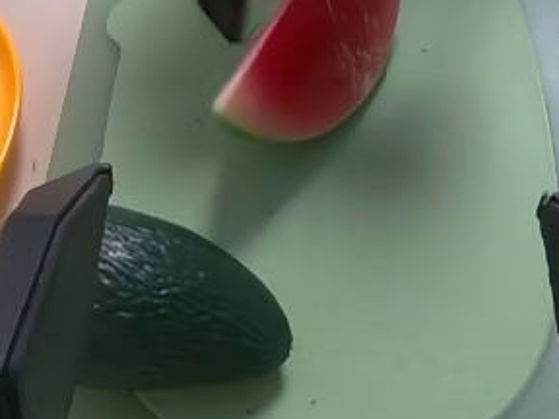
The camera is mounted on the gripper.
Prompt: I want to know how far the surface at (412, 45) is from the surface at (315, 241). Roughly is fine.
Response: Roughly 102 mm

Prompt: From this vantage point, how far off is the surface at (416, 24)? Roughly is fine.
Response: Roughly 330 mm

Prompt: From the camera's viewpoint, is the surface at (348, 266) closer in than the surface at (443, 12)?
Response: Yep

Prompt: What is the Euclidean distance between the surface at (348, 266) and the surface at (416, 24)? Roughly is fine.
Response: Roughly 120 mm

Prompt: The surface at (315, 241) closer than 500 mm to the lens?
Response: Yep

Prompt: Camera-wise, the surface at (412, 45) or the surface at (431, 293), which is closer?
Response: The surface at (431, 293)

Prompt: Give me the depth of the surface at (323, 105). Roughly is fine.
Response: Roughly 267 mm

